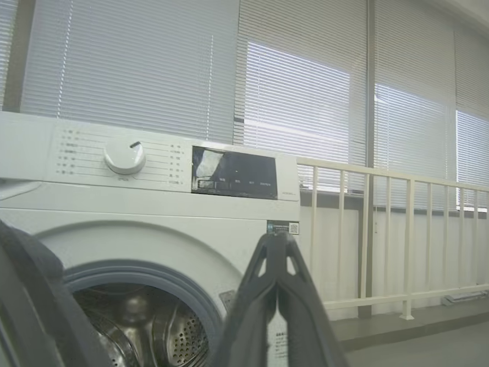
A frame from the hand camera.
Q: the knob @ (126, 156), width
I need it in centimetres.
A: 5.6
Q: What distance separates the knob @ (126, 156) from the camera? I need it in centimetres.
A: 38.3
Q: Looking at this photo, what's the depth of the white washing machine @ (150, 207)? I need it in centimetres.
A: 39.7
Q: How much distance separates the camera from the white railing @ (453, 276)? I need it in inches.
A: 66.1
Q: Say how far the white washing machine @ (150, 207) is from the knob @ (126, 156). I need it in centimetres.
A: 7.9
